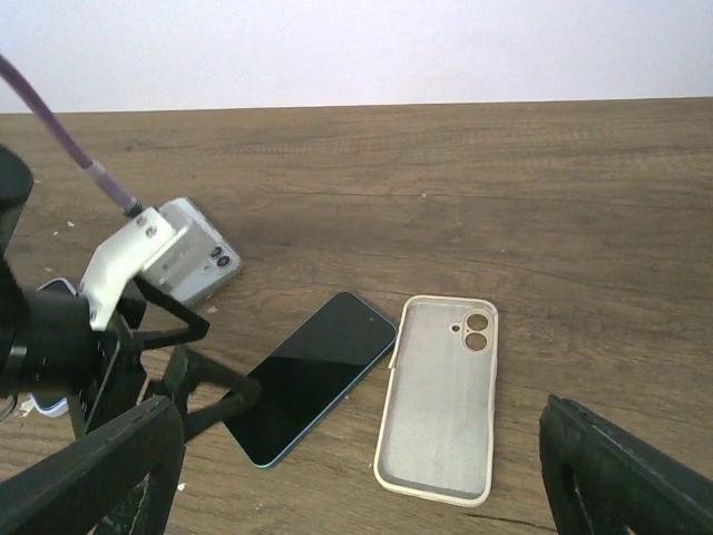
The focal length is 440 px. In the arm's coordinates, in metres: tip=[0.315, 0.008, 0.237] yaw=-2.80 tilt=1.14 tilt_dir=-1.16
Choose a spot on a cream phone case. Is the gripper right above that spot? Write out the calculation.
Cream phone case: at (435, 448)
Going straight down, the gripper lands: below the picture
Gap right in the picture ≈ 0.018 m
Gap up in the picture ≈ 0.060 m
Picture right, in the arm's axes = (cos(yaw), sin(yaw)) = (cos(-2.80), sin(-2.80)) = (-0.942, -0.335)
Picture up, in the arm's axes = (-sin(yaw), cos(yaw)) = (0.335, -0.942)
Move = gap right × picture right + gap up × picture up = 0.018 × (-0.942, -0.335) + 0.060 × (0.335, -0.942) = (0.003, -0.063) m
Target = tip + move = (0.315, 0.008) + (0.003, -0.063) = (0.318, -0.055) m
Length of the move = √(0.003² + (-0.063)²) = 0.063 m
Lined up (within 0.02 m)? 0.063 ≥ 0.02, so no
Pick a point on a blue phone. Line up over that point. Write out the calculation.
Blue phone: at (318, 365)
Going straight down, the gripper lands: below the picture
Gap right in the picture ≈ -0.067 m
Gap up in the picture ≈ 0.128 m
Picture right, in the arm's axes = (cos(yaw), sin(yaw)) = (cos(-2.80), sin(-2.80)) = (-0.942, -0.335)
Picture up, in the arm's axes = (-sin(yaw), cos(yaw)) = (0.335, -0.942)
Move = gap right × picture right + gap up × picture up = -0.067 × (-0.942, -0.335) + 0.128 × (0.335, -0.942) = (0.106, -0.098) m
Target = tip + move = (0.315, 0.008) + (0.106, -0.098) = (0.421, -0.090) m
Length of the move = √(0.106² + (-0.098)²) = 0.144 m
Already lined up (within 0.02 m)? 0.144 ≥ 0.02, so no
